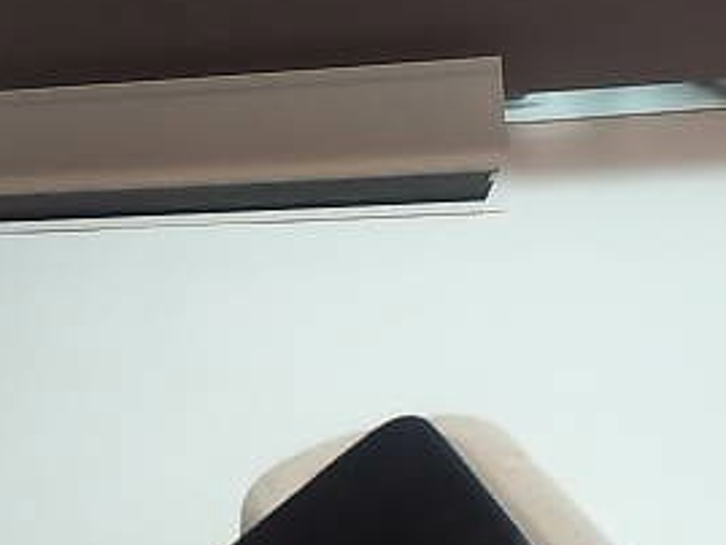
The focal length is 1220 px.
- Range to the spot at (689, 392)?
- Approximately 46.1 cm.
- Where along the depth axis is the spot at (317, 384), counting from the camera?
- Maybe 51.3 cm.
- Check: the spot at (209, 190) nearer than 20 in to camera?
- No.
